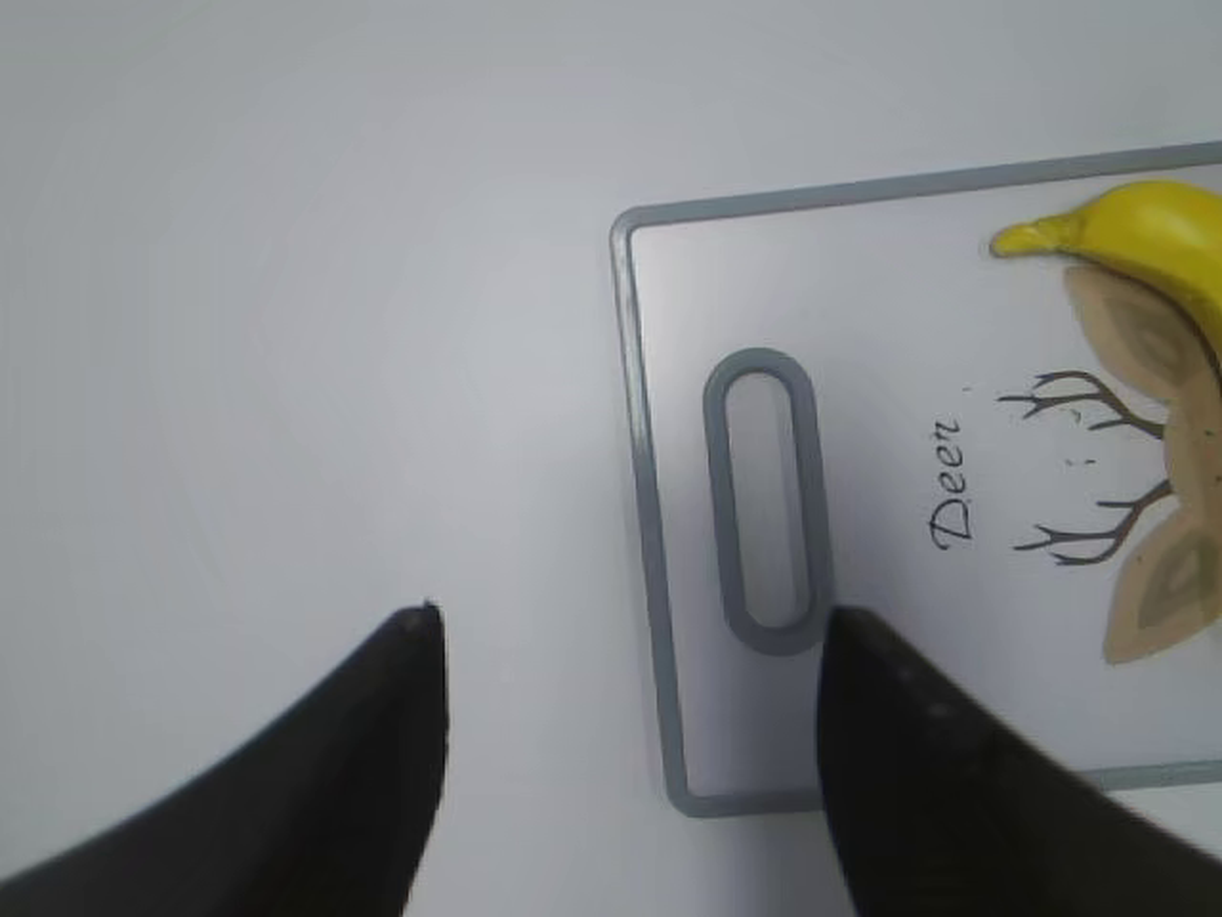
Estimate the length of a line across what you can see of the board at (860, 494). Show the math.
True size ~ 18.6 cm
Opposite edges: (640, 516), (1164, 466)
Apparent size = sqrt((1164 - 640)**2 + (516 - 466)**2) = 526 px
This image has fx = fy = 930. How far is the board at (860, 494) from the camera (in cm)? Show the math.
Distance = focal length * true size / apparent size = 930 * 18.6 / 526 = 32.9 cm
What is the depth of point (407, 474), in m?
0.361
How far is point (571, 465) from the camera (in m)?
0.355
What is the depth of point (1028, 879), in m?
0.066
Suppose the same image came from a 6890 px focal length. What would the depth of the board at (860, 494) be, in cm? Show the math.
Distance = focal length * true size / apparent size = 6890 * 18.6 / 526 = 243.6 cm
